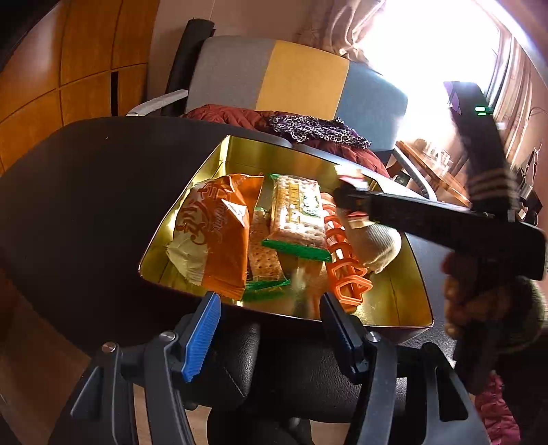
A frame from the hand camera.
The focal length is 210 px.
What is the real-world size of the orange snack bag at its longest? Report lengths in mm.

Maybe 92 mm.

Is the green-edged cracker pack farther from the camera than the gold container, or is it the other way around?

The gold container is more distant.

